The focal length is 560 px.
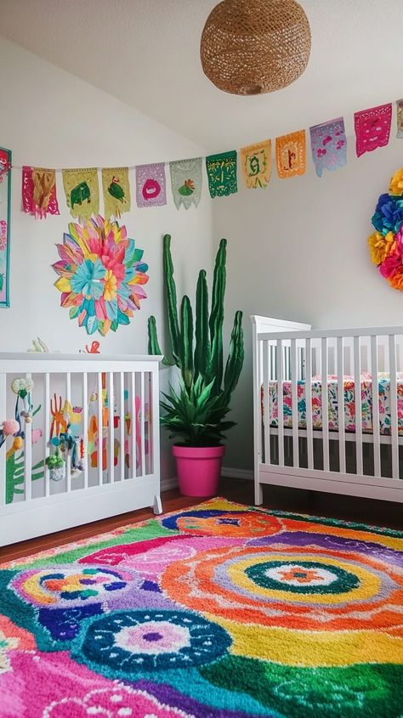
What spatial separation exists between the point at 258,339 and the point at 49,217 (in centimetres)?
110

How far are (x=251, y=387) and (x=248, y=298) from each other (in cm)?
55

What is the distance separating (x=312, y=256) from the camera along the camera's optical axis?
126 inches

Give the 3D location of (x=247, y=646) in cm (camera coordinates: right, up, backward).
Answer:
(10, -62, -120)

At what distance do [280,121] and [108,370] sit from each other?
1.71 m

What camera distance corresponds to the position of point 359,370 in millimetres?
2326

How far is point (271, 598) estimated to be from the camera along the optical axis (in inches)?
58.1

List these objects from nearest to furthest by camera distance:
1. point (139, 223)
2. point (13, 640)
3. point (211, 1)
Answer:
point (13, 640) < point (211, 1) < point (139, 223)

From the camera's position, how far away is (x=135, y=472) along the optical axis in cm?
243

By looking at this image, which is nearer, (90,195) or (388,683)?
(388,683)

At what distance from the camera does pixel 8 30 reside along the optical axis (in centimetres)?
232

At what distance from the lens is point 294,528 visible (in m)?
2.18

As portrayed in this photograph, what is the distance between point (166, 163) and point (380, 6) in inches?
40.2

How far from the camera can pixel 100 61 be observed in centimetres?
253

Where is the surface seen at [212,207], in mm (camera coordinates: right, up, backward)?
(74, 973, -3600)

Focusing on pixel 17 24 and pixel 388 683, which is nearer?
pixel 388 683

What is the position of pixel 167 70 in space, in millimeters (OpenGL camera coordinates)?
(-157, 1322, -2559)

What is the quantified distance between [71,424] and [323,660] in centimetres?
142

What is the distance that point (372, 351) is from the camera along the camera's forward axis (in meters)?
2.30

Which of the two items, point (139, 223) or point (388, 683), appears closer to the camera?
point (388, 683)

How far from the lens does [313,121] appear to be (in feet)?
9.91

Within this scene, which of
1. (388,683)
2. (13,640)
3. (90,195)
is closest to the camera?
(388,683)

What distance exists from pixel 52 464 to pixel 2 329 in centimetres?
61
